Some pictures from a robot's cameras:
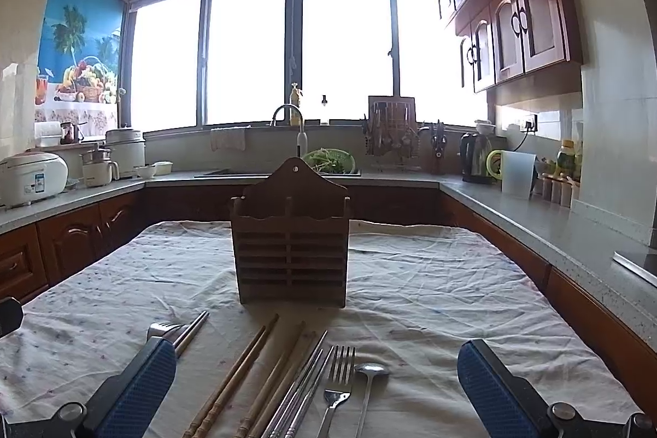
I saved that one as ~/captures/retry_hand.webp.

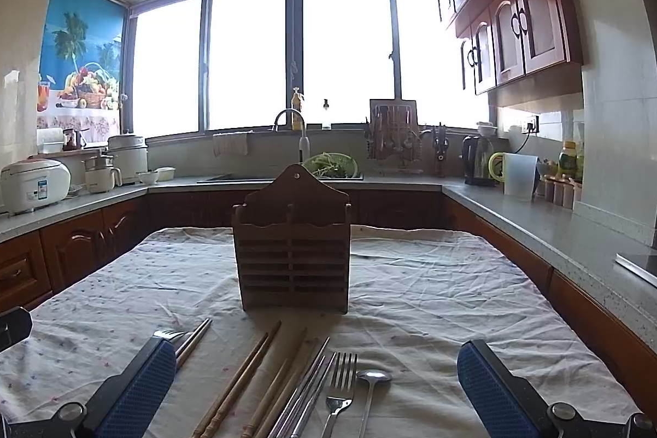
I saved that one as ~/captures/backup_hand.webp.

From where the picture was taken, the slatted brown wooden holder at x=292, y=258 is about 417 millimeters away.
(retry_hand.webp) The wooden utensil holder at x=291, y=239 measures 145 millimeters across.
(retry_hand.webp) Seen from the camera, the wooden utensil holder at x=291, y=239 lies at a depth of 411 millimeters.
